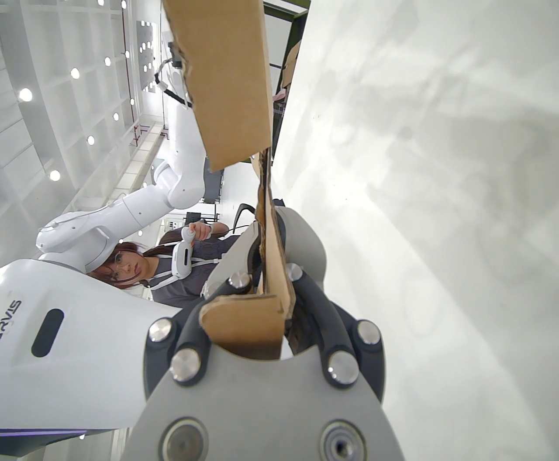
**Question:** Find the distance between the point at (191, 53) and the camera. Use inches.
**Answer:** 2.4 inches

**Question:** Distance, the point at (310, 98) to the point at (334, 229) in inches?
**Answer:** 12.1 inches

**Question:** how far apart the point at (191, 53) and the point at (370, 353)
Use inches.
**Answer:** 4.3 inches

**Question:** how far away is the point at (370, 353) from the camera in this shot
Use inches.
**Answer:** 2.5 inches

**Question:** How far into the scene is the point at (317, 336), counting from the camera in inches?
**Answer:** 2.7 inches

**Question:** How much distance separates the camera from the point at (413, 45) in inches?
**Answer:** 8.6 inches

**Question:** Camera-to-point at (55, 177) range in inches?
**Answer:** 162.3 inches

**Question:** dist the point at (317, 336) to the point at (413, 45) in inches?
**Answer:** 12.4 inches

